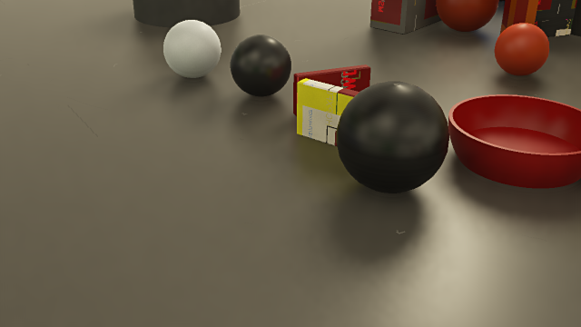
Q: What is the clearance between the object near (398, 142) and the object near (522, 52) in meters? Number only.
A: 0.173
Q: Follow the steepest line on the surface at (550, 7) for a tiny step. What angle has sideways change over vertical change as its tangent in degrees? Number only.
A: 0
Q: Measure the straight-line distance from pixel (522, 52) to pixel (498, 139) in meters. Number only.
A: 0.124
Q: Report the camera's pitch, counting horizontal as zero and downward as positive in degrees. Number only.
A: 27
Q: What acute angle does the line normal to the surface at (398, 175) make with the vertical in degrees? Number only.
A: 75
